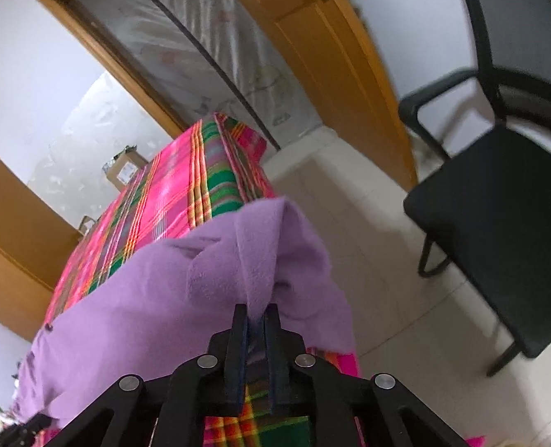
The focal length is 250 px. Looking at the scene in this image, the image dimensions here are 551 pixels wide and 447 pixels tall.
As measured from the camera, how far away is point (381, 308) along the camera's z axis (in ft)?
2.49

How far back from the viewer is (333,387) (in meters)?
0.06

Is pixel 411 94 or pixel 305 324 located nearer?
pixel 305 324

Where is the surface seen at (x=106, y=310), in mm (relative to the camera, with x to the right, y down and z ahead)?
(-170, 86, 206)

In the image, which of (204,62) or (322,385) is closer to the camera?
(322,385)

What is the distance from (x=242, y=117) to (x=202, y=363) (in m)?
1.74

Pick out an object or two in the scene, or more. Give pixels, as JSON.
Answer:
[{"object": "black chair", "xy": [506, 217]}]

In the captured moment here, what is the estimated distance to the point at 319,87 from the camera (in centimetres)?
123.0

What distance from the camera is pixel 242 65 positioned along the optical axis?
1413mm

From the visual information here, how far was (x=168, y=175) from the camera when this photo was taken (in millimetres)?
440

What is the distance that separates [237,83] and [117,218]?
1338mm

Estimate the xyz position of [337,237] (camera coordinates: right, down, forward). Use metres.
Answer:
(0.264, 0.055, 1.054)

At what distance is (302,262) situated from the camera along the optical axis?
13.9 centimetres

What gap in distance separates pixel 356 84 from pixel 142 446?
1.01m

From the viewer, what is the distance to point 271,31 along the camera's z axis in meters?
1.16

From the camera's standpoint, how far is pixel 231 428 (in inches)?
3.87

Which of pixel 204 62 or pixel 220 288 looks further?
pixel 204 62

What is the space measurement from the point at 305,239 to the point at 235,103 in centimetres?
164.7
